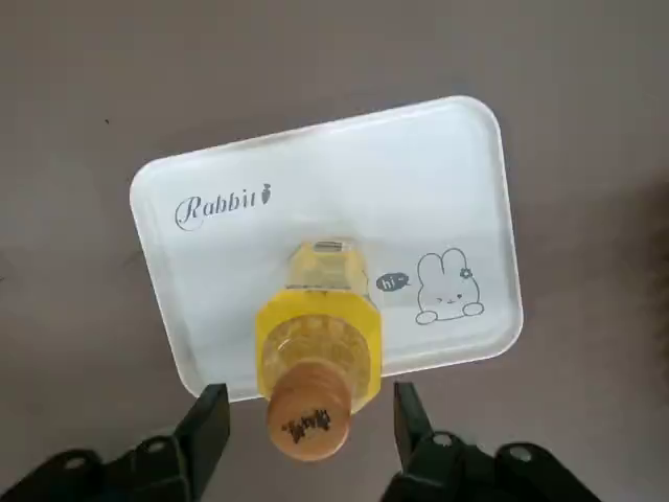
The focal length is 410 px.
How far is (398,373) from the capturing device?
365 millimetres

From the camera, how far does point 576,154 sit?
1.073 feet

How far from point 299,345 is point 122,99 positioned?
285mm

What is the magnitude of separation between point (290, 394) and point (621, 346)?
13.68 inches

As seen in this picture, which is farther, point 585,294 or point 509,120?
point 585,294

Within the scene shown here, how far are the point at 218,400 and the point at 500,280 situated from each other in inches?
11.00

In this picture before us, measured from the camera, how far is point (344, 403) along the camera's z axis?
0.14m

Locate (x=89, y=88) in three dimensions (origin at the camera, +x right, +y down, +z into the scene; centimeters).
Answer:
(-20.2, -13.5, 32.9)

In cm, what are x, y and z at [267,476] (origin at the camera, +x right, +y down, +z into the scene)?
(-6.6, 21.6, 38.9)

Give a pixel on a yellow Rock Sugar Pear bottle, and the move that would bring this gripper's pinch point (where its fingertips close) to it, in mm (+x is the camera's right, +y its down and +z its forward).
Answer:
(319,349), offset (2, -17, 1)

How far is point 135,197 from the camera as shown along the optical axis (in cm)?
34.2

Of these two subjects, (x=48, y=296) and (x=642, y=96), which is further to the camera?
(x=48, y=296)

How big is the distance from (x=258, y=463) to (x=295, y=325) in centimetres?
28.2

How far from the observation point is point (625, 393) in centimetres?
36.3

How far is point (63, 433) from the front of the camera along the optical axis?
1.268ft

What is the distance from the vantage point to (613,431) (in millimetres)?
370

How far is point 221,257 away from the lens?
0.35m

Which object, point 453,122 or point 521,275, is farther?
point 521,275
